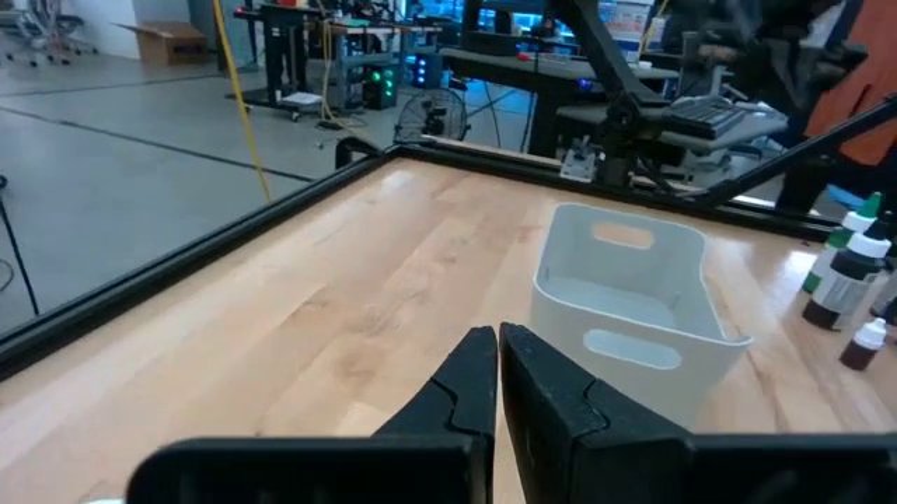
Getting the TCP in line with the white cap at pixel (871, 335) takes 13.8 inches right and 5.5 inches down.
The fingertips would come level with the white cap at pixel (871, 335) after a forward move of 9.7 inches.
